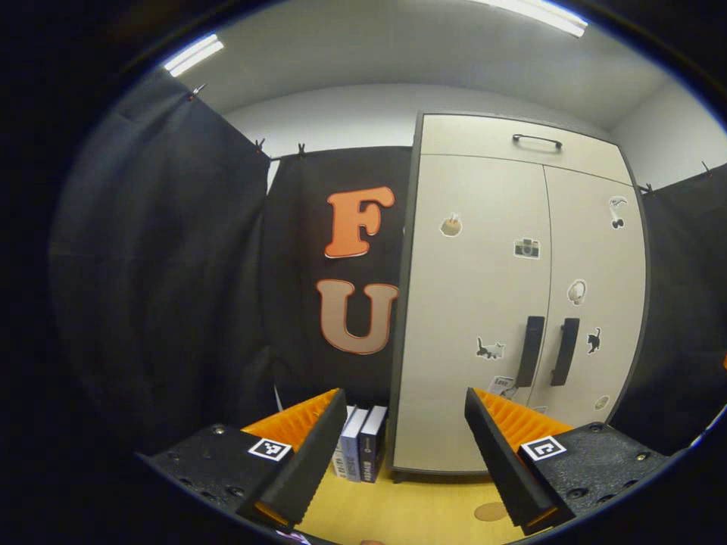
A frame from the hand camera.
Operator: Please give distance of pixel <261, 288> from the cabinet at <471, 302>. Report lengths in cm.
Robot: ~80.5 centimeters.
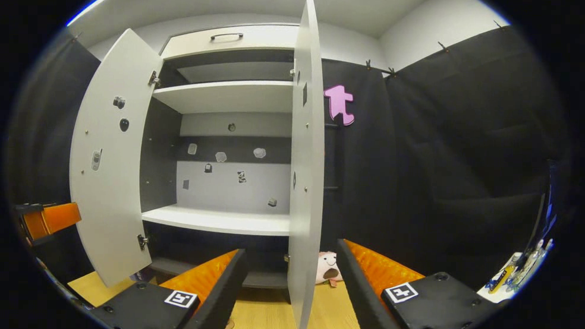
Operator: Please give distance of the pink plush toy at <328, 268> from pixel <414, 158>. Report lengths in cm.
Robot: ~88.9 centimeters.
